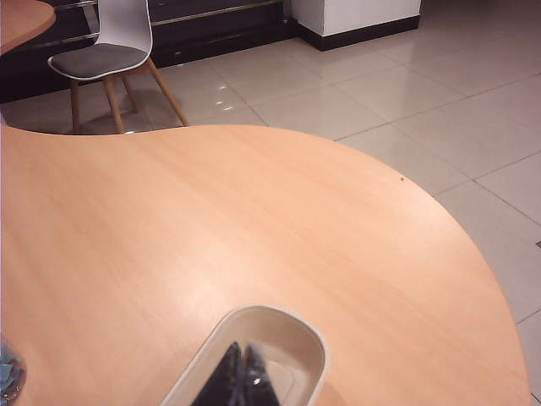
Has pixel (359, 317) got more than 60 cm of space between it and the camera?
1) No
2) Yes
1
From this vantage point, how far off is pixel (105, 276)?
1) 49 cm
2) 105 cm
1
hey which is further back, pixel (236, 190) or the paper box near (278, 334)
1) pixel (236, 190)
2) the paper box near (278, 334)
1
So how much further back is pixel (495, 257) than pixel (94, 384), then?
1) 169 cm
2) 475 cm
3) 283 cm
4) 101 cm
4
Estimate the distance between the camera and pixel (472, 371).
1) 22 cm
2) 38 cm
2
How far is pixel (94, 384) away from the paper box near (278, 334)?
1) 19 cm
2) 5 cm
3) 37 cm
4) 10 cm
1
please estimate depth for pixel (221, 74)
1) 275 cm
2) 456 cm
1
Any idea how far pixel (105, 276) is from pixel (221, 74)?
1) 118 cm
2) 248 cm
2
